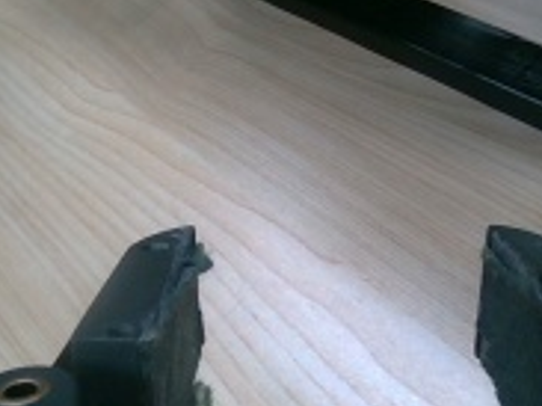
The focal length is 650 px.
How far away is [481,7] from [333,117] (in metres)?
0.088

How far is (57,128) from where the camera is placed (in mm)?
316

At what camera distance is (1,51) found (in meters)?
0.368

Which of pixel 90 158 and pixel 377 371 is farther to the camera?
pixel 90 158

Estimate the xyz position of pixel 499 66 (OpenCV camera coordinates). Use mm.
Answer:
(90, -53, 253)

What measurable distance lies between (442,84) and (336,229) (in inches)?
3.23

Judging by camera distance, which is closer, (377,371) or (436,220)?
(377,371)

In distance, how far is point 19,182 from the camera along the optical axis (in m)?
0.299

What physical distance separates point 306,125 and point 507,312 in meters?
0.192

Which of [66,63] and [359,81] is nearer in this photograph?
[359,81]

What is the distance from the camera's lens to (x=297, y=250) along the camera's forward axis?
0.781 feet

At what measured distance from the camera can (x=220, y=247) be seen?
248mm

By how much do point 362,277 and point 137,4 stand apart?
0.221 meters

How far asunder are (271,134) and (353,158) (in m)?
0.040

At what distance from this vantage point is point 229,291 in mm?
235

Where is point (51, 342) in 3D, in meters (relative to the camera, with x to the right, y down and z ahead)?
(-0.082, 0.052, 0.241)

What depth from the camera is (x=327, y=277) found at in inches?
8.96

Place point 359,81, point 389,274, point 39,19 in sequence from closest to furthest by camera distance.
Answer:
point 389,274 → point 359,81 → point 39,19

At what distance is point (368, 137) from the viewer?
10.35 inches

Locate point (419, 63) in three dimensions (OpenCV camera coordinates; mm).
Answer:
(63, -59, 275)

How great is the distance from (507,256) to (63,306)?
0.197 meters

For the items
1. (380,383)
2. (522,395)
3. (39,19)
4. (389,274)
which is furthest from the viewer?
(39,19)

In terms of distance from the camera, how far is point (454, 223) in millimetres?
228
